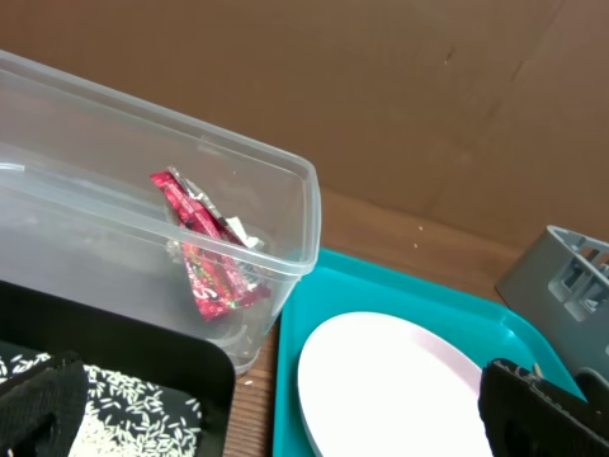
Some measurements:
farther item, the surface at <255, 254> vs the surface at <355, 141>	the surface at <355, 141>
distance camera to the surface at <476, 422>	31.7 cm
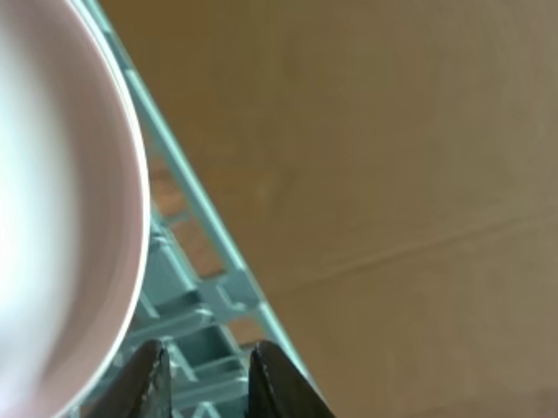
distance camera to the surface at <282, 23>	45.4 cm
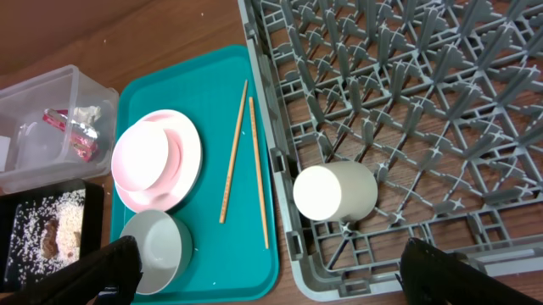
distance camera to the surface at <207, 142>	47.0 cm
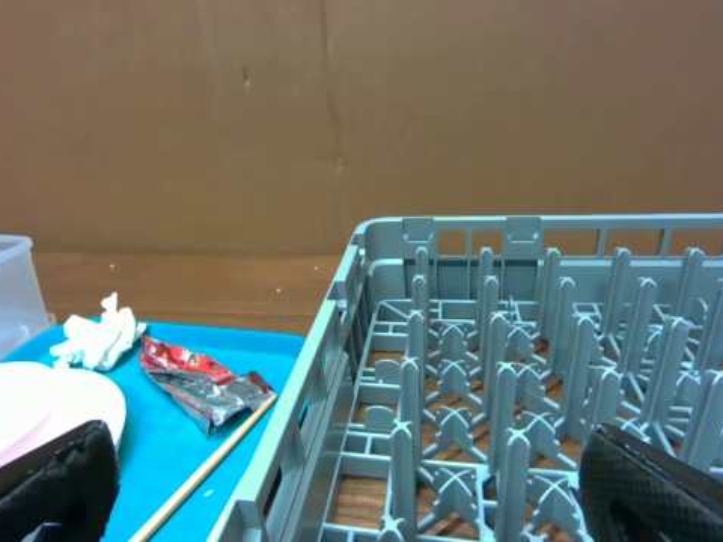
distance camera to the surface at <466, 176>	57.0 cm
